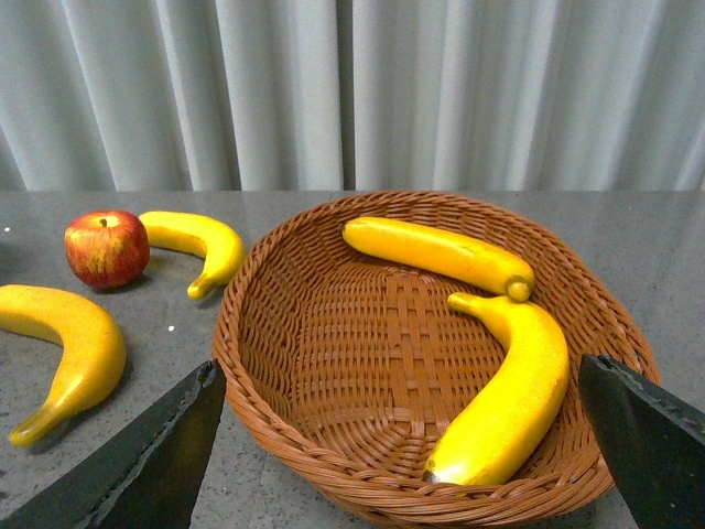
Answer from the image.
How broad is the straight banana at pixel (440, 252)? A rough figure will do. 4 cm
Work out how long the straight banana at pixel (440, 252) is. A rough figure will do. 17 cm
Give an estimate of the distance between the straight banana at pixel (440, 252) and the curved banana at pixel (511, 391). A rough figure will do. 17 cm
